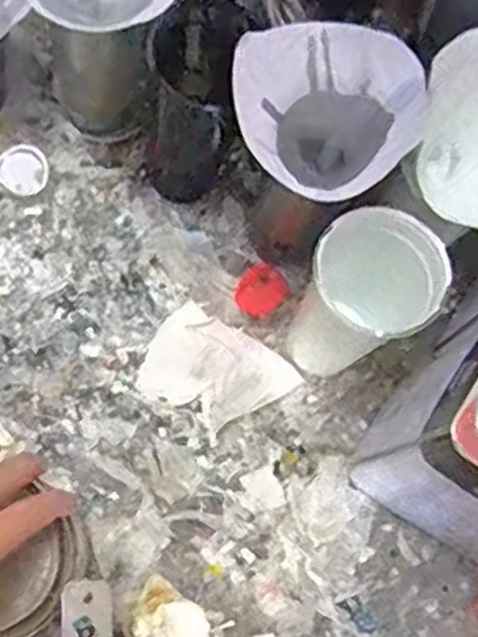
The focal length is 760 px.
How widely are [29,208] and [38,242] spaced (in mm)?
32

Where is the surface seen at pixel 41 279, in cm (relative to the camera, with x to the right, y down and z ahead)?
(-16.0, -3.0, 61.0)

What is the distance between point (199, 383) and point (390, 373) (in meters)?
0.156

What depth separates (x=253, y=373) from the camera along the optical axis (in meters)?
0.600

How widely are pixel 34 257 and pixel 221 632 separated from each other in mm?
332

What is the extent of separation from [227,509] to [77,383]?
0.153m

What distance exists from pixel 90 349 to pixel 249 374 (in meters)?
0.127

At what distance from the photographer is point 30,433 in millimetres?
560

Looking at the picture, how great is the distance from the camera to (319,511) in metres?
0.578

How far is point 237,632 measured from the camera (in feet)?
1.772

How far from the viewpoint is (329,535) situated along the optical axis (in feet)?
1.889

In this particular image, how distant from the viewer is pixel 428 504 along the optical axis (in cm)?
58.7

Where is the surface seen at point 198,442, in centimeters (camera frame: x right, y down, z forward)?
(-3.2, 9.8, 58.3)

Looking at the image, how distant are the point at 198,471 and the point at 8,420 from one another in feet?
0.498

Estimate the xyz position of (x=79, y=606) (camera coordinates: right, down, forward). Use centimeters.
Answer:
(-9.2, 16.6, 41.1)

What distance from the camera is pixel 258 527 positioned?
0.569m

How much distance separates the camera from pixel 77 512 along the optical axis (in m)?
0.548

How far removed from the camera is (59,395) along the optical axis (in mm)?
576
